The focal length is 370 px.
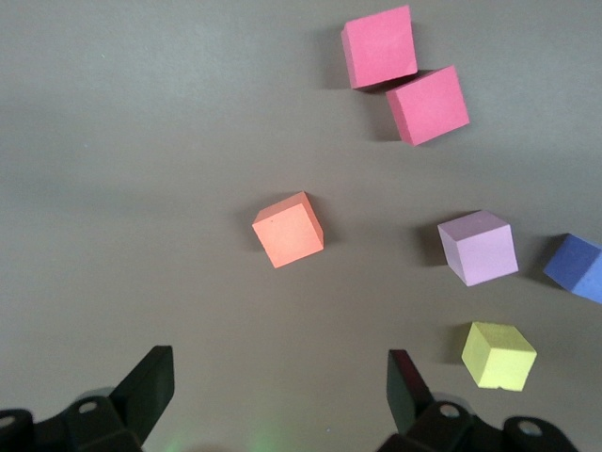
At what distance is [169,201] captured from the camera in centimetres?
46.4

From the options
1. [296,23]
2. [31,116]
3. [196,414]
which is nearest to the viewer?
[296,23]

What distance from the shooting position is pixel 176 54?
0.407 m

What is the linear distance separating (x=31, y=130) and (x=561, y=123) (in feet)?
2.070

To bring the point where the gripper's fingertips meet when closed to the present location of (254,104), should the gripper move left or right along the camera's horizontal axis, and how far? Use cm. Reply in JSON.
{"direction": "left", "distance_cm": 4.7}

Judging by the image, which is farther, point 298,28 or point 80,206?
point 80,206

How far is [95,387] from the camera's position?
22.33 inches

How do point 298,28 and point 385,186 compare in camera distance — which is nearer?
point 298,28

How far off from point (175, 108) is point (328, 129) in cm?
18.2

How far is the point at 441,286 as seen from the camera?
19.46 inches

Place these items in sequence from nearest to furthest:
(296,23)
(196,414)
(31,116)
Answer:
(296,23), (31,116), (196,414)

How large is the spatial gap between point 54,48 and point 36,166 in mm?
143

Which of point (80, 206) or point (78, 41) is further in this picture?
point (80, 206)

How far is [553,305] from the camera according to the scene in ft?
1.641

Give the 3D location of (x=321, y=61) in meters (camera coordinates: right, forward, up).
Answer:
(0.019, 0.407, 0.188)

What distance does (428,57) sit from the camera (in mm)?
403

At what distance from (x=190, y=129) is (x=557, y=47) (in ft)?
1.384

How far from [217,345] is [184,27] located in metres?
0.415

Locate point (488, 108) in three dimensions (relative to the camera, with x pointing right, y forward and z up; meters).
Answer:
(0.214, 0.418, 0.140)

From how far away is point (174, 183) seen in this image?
456mm

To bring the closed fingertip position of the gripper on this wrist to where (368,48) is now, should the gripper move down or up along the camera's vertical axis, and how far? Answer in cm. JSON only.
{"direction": "up", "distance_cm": 23.6}

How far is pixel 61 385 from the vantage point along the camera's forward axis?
56.8cm

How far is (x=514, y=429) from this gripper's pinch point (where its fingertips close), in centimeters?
9.6

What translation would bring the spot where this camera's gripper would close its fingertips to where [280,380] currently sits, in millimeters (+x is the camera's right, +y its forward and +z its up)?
(-25, 389, -167)

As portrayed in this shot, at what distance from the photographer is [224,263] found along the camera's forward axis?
49.1 centimetres

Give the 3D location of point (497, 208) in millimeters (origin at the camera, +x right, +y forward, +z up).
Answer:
(244, 457, 27)

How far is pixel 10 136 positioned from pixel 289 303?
407mm
